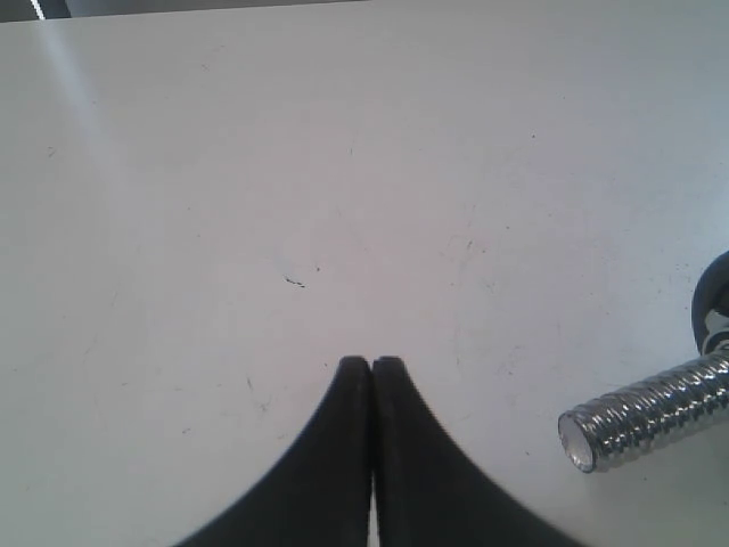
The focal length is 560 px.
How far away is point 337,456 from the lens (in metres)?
0.079

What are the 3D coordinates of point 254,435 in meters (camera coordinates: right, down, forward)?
(-0.047, 0.081, 0.244)

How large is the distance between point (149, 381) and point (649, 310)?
0.826 feet

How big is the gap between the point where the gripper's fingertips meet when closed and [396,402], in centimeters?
2.6

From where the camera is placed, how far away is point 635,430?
0.612ft

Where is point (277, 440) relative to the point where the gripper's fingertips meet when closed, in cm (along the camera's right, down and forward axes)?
(-3.8, 5.1, 12.3)

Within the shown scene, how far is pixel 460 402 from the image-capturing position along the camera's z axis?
252mm

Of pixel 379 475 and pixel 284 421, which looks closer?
pixel 379 475

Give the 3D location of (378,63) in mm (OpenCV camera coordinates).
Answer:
(16, -184, 559)

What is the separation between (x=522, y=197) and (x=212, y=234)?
0.665 feet

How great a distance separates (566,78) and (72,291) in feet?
1.442

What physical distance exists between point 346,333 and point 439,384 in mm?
55

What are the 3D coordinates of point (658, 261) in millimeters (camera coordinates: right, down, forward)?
(167, 8, 319)

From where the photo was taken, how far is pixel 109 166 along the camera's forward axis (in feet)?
1.383

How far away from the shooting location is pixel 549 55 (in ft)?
1.829

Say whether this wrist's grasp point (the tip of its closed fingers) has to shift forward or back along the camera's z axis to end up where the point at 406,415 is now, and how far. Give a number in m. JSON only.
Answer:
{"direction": "back", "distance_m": 0.029}

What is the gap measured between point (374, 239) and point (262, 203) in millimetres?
86

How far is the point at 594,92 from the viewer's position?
1.610ft

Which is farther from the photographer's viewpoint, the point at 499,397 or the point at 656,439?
the point at 499,397

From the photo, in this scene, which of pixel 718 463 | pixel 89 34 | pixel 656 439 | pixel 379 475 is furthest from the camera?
pixel 89 34

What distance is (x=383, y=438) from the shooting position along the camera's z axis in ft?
0.284

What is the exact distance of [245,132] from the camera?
45.7cm

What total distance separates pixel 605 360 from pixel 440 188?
16.3cm

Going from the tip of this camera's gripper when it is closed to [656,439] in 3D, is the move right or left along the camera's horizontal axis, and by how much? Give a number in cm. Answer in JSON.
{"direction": "right", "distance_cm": 9.7}

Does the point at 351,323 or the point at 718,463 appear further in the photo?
the point at 351,323

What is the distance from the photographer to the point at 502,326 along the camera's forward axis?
28.6 centimetres

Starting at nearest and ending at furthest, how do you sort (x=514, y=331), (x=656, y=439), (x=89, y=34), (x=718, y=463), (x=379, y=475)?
1. (x=379, y=475)
2. (x=656, y=439)
3. (x=718, y=463)
4. (x=514, y=331)
5. (x=89, y=34)
